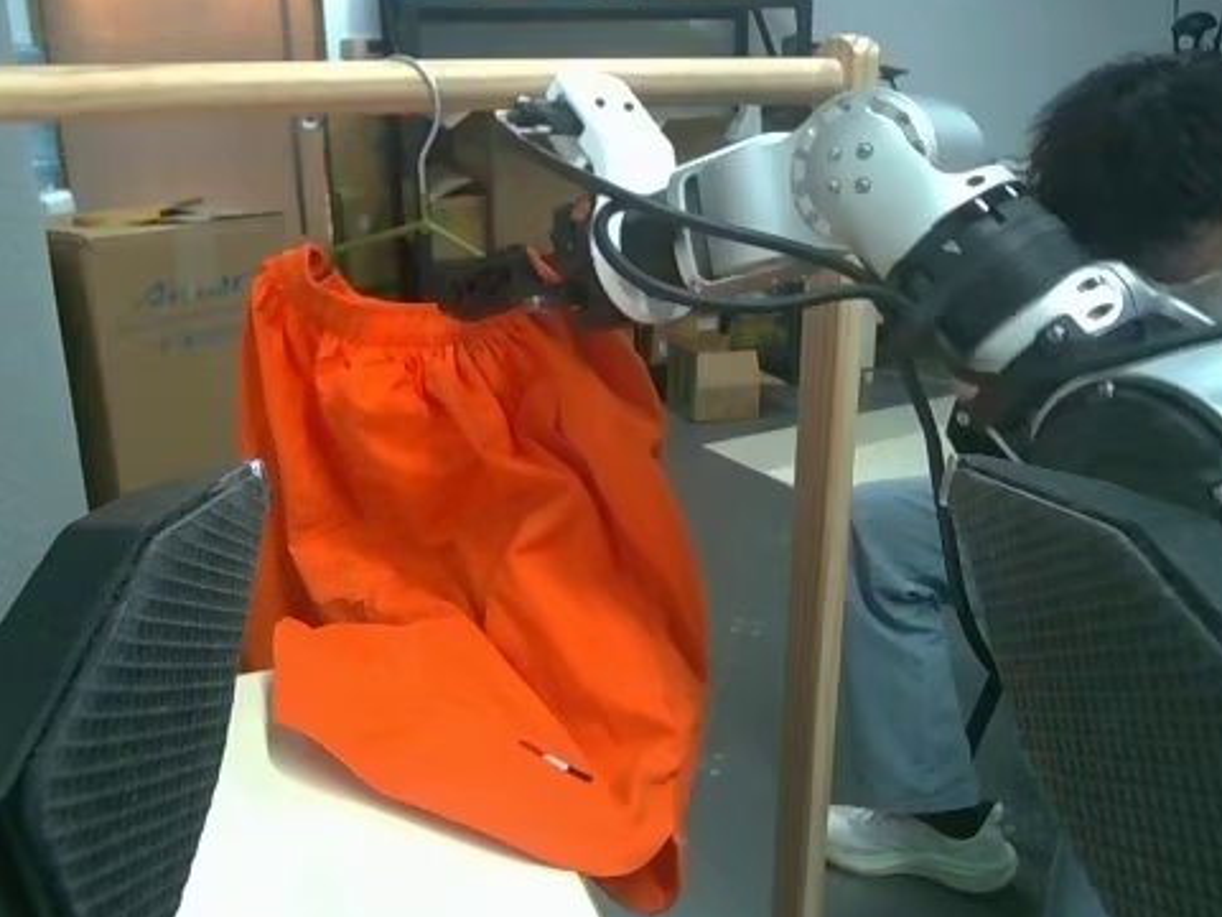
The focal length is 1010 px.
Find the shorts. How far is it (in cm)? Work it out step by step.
Position in the image: (464, 548)
Opposite edges: (474, 261), (474, 831)
Size in the image = 831 - 261 = 570 px
Physical size ≈ 26.9 cm
Depth = focal length * physical size / size in the image = 1010 * 26.9 / 570 = 47.7 cm
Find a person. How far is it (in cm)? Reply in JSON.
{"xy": [1159, 164], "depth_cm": 86.9}
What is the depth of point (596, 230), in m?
0.419
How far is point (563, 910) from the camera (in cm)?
35.7
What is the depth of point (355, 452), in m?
0.524
